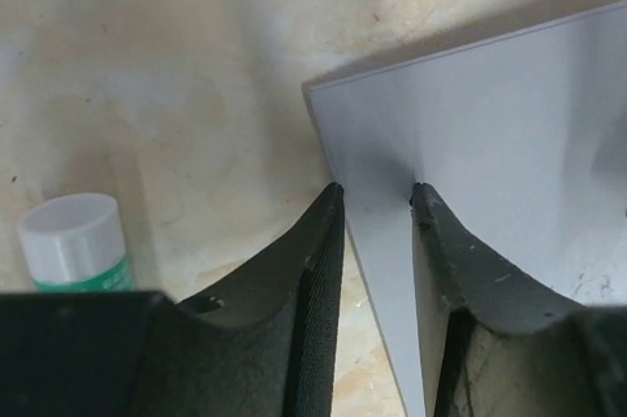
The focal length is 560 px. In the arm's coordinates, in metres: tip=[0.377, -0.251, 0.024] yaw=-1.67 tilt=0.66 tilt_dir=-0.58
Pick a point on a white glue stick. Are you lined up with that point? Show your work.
White glue stick: at (74, 240)
Where the gripper would land, going straight down: (370, 189)
Gap right in the image ≈ -0.071 m
Gap up in the image ≈ 0.005 m, ignoring height (the point only appears below the landing spot because of the viewpoint)
Image right, in the arm's axes = (cos(yaw), sin(yaw)) = (cos(-1.67), sin(-1.67)) = (-0.099, -0.995)
Image up, in the arm's axes = (-sin(yaw), cos(yaw)) = (0.995, -0.099)
Move = gap right × image right + gap up × image up = -0.071 × (-0.099, -0.995) + 0.005 × (0.995, -0.099) = (0.012, 0.070) m
Target = tip + move = (0.377, -0.251) + (0.012, 0.070) = (0.389, -0.181) m
Distance to move = √(0.012² + 0.070²) = 0.071 m
Lined up (within 0.02 m)? 0.071 ≥ 0.02, so no
